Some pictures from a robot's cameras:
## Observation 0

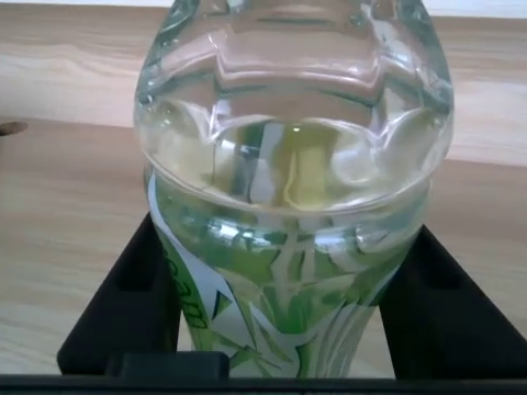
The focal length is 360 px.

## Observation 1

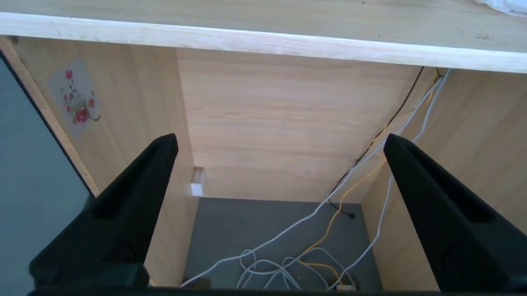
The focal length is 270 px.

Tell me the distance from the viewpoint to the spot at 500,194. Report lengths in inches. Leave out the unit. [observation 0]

13.4

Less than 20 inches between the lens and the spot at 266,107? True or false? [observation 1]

false

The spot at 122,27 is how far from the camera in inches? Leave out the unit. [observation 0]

15.5

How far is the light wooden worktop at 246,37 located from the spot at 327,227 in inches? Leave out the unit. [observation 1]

40.0

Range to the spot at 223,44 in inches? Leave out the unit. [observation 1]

9.7

